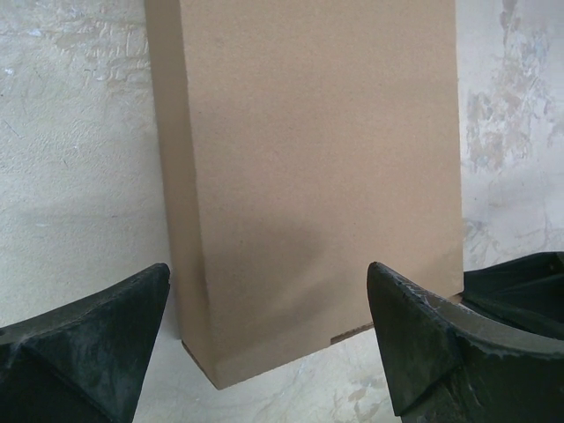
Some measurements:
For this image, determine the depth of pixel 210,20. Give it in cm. 13.9 cm.
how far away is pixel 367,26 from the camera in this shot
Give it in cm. 18.4 cm.
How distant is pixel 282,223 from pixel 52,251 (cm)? 11.1 cm.
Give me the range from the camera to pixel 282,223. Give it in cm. 16.4 cm.
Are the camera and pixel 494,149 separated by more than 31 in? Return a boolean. False
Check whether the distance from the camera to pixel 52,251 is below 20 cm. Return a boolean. True
